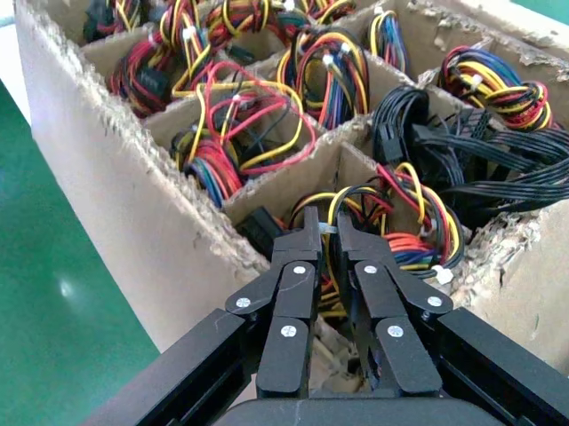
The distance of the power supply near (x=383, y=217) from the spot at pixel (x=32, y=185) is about 57.5 in.
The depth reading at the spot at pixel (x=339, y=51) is 8.9 in.
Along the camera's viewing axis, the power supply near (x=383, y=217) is 8.0 in out.
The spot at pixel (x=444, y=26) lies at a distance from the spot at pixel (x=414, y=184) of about 7.4 in.
